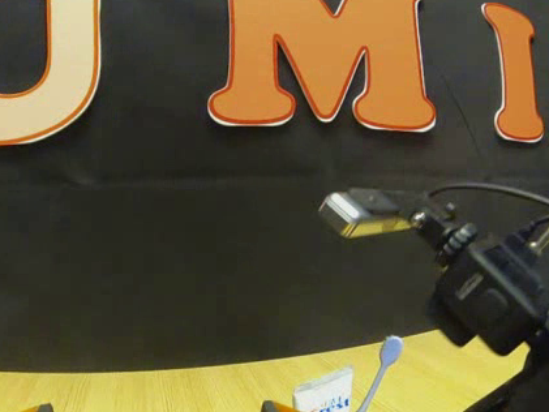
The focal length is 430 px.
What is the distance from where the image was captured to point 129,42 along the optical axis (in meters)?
0.473

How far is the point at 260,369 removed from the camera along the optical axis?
0.611m

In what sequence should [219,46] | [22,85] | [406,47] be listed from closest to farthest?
[22,85]
[219,46]
[406,47]

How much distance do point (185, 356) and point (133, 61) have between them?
480 millimetres

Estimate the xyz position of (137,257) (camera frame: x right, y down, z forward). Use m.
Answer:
(-0.180, 0.078, 0.528)

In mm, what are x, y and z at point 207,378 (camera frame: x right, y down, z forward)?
(-88, 294, 573)

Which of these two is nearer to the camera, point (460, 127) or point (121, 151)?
point (121, 151)

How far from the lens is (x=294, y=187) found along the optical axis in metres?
0.588

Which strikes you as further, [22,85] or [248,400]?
[248,400]

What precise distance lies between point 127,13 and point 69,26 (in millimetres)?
77

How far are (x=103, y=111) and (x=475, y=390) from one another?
2.293 ft

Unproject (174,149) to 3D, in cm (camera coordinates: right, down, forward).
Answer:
(-12.5, -8.3, 51.5)

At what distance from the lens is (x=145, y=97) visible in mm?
489

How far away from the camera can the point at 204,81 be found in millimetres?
510

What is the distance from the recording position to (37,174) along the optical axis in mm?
462

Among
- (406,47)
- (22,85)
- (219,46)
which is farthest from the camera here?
(406,47)

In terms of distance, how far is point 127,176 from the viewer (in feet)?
1.648

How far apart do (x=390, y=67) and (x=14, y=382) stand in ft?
2.586

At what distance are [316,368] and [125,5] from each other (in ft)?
2.178

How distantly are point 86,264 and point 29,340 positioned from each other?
0.553 feet

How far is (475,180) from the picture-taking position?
2.308 feet

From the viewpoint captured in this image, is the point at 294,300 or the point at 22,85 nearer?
the point at 22,85

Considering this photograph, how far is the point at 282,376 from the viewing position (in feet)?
1.957
